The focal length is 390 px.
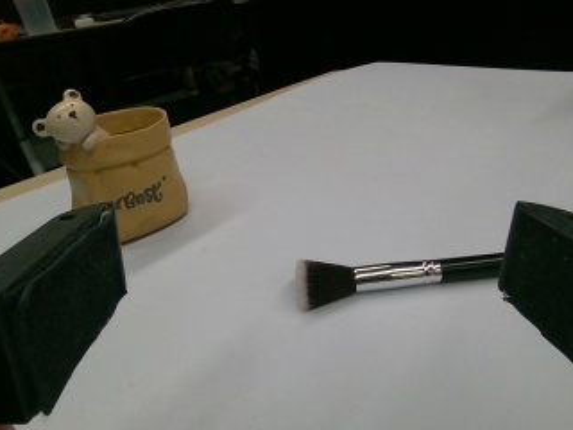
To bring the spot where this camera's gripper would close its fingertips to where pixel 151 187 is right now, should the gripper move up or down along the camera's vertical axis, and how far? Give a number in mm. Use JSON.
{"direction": "up", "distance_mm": 21}

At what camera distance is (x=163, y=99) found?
1709mm

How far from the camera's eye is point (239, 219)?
29.3 cm

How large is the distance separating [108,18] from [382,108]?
123.5cm

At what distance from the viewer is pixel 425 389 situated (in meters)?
0.163

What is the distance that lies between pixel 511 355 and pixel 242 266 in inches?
5.92

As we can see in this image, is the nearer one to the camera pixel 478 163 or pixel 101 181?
pixel 101 181

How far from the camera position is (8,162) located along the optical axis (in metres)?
1.553

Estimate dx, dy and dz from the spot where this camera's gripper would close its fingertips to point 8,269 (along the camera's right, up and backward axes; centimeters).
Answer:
(-5.6, -0.7, 4.8)

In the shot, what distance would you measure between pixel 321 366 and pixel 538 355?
0.317ft

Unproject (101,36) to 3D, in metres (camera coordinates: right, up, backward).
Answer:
(-0.500, 0.481, -1.039)

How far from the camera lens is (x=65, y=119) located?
0.744 feet

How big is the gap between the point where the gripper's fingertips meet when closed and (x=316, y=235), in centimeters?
15.6

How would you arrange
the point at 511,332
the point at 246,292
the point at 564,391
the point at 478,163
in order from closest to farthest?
the point at 564,391 < the point at 511,332 < the point at 246,292 < the point at 478,163

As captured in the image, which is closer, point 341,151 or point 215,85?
point 341,151

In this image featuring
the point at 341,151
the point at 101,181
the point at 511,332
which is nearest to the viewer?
the point at 511,332

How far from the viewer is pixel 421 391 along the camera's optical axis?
0.533 ft

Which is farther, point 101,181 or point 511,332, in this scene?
point 101,181

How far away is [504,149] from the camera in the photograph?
1.159ft

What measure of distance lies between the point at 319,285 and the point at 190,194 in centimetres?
17.5

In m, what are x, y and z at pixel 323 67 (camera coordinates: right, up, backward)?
(0.146, 0.587, -1.545)

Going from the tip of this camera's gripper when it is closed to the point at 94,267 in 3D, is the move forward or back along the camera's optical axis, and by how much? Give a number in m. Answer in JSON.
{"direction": "back", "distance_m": 0.032}

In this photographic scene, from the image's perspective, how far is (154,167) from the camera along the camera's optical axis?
10.59 inches

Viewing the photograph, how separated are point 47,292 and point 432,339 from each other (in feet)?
0.554

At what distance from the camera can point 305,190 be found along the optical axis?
1.056ft

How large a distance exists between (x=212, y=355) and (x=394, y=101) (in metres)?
0.422

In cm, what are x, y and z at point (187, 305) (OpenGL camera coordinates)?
(-5.6, -5.1, -22.0)
